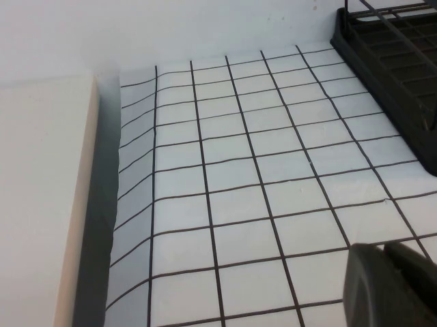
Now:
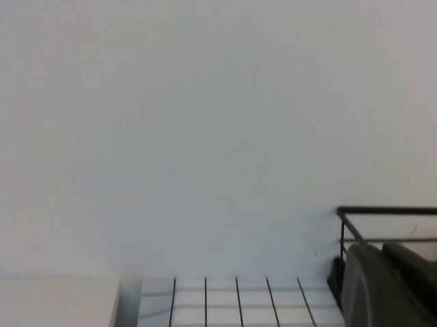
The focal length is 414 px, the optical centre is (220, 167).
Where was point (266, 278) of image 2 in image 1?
[260, 50]
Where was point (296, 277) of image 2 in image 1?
[295, 45]
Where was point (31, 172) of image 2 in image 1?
out of view
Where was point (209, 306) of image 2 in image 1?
[199, 85]
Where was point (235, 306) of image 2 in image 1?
[227, 80]
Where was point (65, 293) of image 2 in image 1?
[35, 97]
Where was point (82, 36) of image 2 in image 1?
out of view
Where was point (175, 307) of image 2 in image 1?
[160, 91]
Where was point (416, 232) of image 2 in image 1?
out of view
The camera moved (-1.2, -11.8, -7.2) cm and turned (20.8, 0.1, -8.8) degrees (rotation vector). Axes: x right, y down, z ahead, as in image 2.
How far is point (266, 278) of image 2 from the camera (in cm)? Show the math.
In image 1: (260, 50)
Lens distortion: small
Without the rotation = (260, 50) rotated by (-20.8, -0.1, 8.8) degrees = (263, 210)
Shift in y = 210 - 278 = -68 px
Pixels from centre = 210 - 167 = 43 px
Depth = (focal length * move down - pixels from centre * move ahead) / shift = (414 * (-11.8) - 43 * (-7.2)) / (-68) = (-4885.2 - (-309.6)) / (-68) = -4575.6 / (-68) = 67.3 cm
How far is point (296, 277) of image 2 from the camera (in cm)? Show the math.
In image 1: (295, 45)
Lens distortion: small
Without the rotation = (295, 45) rotated by (-20.8, -0.1, 8.8) degrees = (298, 210)
Shift in y = 210 - 277 = -67 px
Pixels from centre = 210 - 167 = 43 px
Depth = (focal length * move down - pixels from centre * move ahead) / shift = (414 * (-11.8) - 43 * (-7.2)) / (-67) = (-4885.2 - (-309.6)) / (-67) = -4575.6 / (-67) = 68.3 cm
